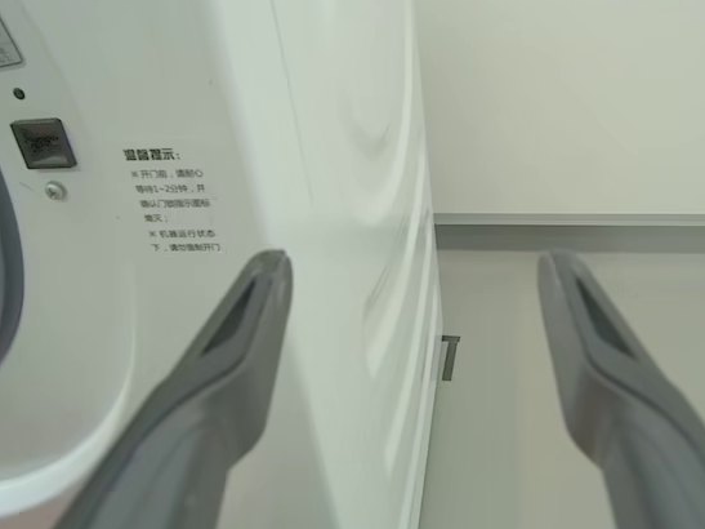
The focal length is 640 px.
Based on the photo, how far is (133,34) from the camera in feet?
0.69

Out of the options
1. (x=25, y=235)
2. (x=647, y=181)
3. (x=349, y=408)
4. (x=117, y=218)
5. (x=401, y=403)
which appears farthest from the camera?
(x=647, y=181)

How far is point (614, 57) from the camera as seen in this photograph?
77.5 cm

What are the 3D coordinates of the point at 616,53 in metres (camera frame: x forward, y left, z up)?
(0.770, -0.337, 0.267)

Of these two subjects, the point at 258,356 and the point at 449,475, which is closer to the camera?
the point at 258,356

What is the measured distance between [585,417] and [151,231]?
0.21m

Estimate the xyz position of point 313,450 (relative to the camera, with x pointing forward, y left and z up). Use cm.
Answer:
(31.8, 1.8, -9.0)

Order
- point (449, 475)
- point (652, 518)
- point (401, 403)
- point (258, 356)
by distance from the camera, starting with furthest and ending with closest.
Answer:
point (449, 475) > point (401, 403) > point (258, 356) > point (652, 518)

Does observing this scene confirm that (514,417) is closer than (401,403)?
No

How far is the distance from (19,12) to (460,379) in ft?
2.12

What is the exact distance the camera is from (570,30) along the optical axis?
76.6 cm

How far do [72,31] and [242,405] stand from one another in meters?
0.18

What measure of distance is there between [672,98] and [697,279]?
26.3cm

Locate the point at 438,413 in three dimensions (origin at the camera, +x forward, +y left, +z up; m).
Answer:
(0.735, -0.100, -0.170)

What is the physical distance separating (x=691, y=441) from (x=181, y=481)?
5.6 cm

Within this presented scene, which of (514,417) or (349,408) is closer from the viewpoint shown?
(349,408)

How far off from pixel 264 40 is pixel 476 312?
69.3 centimetres

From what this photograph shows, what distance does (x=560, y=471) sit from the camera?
25.70 inches

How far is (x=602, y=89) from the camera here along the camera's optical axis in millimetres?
801

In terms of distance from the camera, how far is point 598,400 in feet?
0.27

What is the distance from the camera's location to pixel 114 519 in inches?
2.54

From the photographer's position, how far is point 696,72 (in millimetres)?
763

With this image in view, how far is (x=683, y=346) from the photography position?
0.77 metres
